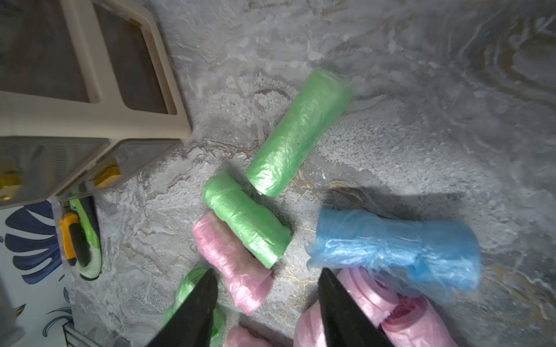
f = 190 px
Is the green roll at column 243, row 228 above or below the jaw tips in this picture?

above

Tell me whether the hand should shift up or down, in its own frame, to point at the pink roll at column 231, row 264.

down

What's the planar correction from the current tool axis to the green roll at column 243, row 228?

left by 26 mm, down by 42 mm

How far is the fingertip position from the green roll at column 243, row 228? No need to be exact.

95 mm

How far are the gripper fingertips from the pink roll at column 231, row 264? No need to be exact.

119 mm

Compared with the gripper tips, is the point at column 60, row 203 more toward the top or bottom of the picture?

top

